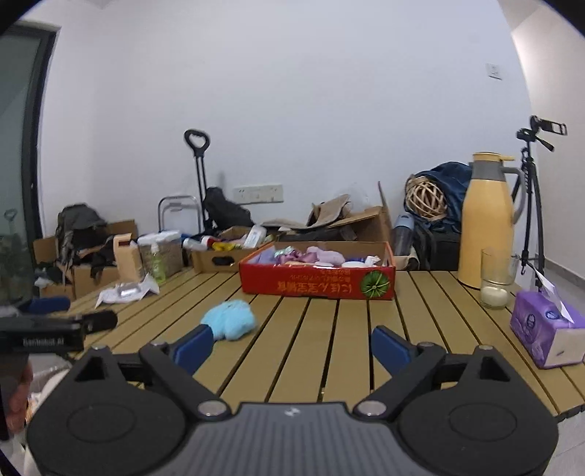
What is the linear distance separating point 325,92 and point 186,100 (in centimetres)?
77.2

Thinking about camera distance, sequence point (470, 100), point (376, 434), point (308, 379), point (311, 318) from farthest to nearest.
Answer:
point (470, 100) → point (311, 318) → point (308, 379) → point (376, 434)

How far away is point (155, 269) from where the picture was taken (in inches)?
28.00

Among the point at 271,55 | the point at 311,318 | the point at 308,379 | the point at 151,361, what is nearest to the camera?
the point at 151,361

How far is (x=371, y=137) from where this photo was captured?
112.3 centimetres

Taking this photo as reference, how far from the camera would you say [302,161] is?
122.6 centimetres

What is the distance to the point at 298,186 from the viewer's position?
49.78 inches

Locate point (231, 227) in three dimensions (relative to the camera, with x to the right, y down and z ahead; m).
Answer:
(-0.242, -0.144, 1.028)

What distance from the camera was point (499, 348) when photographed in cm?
30.9

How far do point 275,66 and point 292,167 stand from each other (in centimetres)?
56.3

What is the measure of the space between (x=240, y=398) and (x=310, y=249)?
0.486 meters

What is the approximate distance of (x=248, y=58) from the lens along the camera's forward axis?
1.113 m

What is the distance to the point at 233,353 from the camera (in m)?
0.375

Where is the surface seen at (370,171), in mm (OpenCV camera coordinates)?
(353, -426, 1168)

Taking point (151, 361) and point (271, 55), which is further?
point (271, 55)

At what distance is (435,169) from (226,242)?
90.1cm

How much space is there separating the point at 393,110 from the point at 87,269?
152.1cm

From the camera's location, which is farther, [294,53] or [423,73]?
[294,53]

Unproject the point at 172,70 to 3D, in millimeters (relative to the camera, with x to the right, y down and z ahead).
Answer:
(-726, -1158, 1193)

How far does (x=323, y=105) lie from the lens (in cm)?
112.5

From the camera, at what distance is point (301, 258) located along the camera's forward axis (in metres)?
0.671

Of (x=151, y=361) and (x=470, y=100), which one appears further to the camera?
(x=470, y=100)

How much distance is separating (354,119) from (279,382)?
1.184 meters
